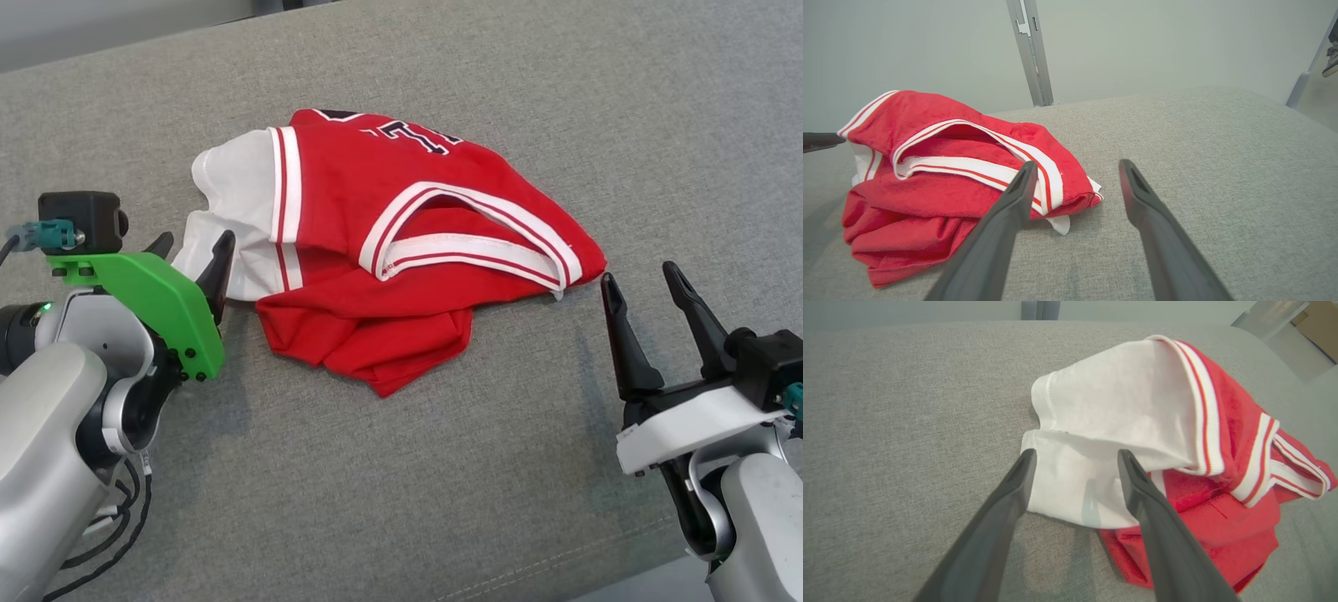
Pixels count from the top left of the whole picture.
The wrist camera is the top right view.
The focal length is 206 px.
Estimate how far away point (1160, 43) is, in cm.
63.4
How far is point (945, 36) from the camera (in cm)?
58.6
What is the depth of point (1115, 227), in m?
0.178
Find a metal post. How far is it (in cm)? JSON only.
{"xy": [1030, 54], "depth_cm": 63.6}
